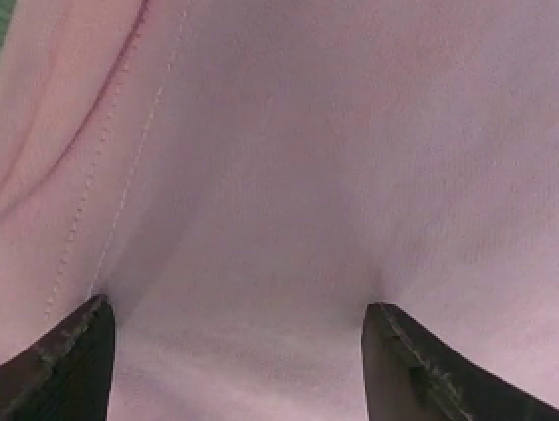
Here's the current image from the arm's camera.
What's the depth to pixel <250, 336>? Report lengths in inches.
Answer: It's about 6.1 inches away.
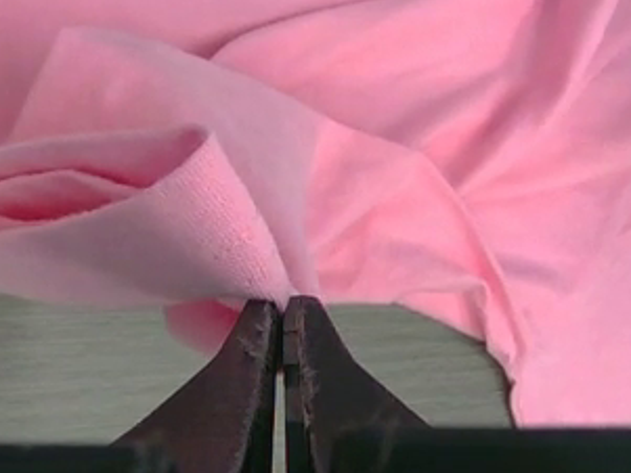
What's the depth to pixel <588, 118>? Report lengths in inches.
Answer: It's about 17.1 inches away.
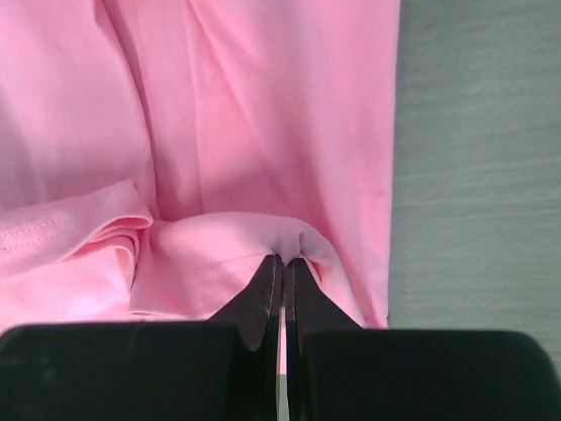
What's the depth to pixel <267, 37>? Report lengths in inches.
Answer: It's about 6.8 inches away.
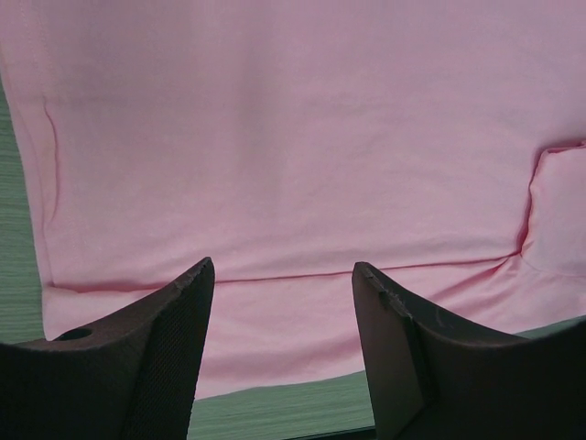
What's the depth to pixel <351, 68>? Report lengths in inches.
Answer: It's about 9.5 inches away.
